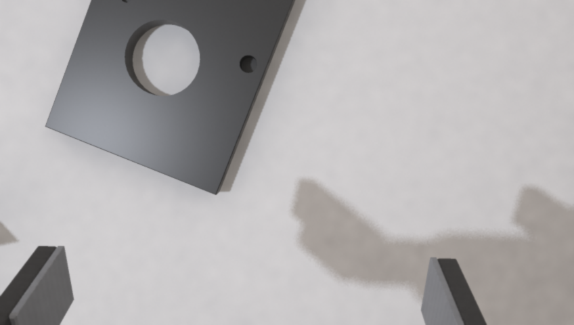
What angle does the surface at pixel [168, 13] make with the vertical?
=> 90°.
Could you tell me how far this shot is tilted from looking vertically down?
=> 4°.
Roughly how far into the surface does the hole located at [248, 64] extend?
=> 12 mm.
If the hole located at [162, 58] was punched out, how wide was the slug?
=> 42 mm.
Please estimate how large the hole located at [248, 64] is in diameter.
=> 10 mm.
